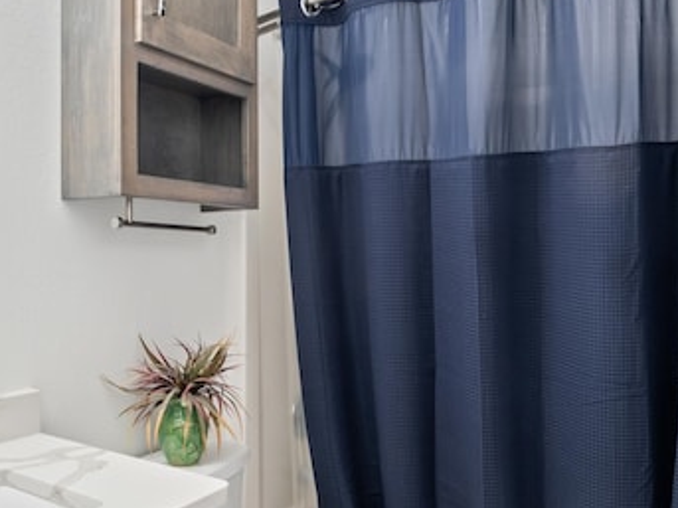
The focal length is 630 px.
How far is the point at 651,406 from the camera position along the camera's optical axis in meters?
1.55

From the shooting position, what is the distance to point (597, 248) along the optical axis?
60.6 inches

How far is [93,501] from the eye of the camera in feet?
2.94

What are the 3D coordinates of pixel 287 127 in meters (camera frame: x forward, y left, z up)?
(1.90, 0.16, 0.38)

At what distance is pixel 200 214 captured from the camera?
5.87 feet

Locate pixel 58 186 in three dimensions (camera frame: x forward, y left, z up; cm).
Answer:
(132, 61, 15)

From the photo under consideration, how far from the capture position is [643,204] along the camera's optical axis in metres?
1.55

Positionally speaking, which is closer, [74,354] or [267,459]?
[74,354]

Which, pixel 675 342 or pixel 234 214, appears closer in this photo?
pixel 675 342

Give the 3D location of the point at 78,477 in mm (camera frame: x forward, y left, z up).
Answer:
(983, 426, -364)

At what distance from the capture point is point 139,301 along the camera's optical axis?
1.54m

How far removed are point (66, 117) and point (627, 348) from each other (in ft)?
4.47

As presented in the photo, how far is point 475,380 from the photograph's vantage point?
1614 mm

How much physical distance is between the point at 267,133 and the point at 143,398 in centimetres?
94

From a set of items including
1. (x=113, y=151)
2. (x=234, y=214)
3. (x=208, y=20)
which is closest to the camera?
(x=113, y=151)

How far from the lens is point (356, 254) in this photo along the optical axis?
1.86 m

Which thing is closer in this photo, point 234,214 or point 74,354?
point 74,354

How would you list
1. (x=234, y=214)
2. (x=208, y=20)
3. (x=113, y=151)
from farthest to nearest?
1. (x=234, y=214)
2. (x=208, y=20)
3. (x=113, y=151)

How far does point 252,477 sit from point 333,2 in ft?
4.73

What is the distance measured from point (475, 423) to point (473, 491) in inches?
7.4

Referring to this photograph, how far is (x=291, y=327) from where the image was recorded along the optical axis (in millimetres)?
2096

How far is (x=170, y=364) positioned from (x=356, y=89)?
93 centimetres

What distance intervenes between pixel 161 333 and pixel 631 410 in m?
1.15
